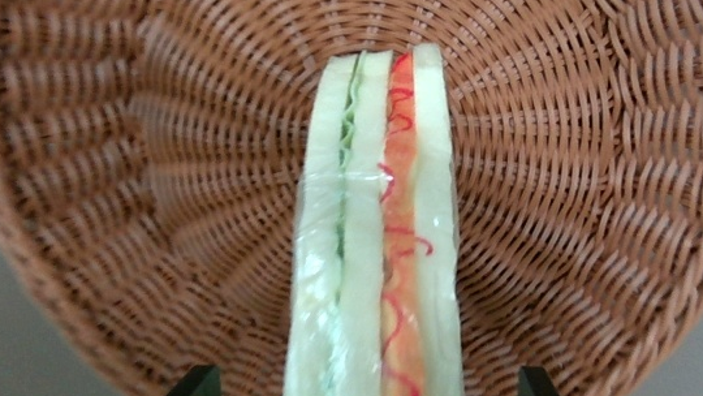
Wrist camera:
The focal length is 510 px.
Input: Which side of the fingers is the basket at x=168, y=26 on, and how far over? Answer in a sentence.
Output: I need to move sideways to line up with the basket at x=168, y=26, and the move is 92 mm to the left.
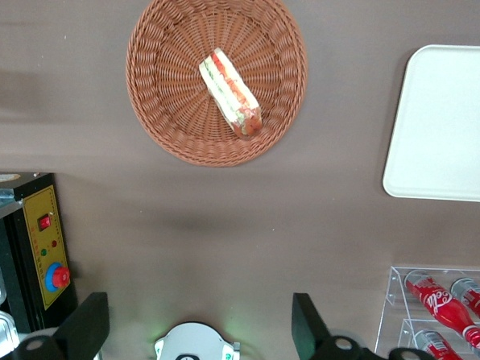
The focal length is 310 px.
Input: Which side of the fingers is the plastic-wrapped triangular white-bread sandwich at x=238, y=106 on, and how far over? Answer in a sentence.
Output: I need to move sideways to line up with the plastic-wrapped triangular white-bread sandwich at x=238, y=106, and the move is 33 mm to the right.
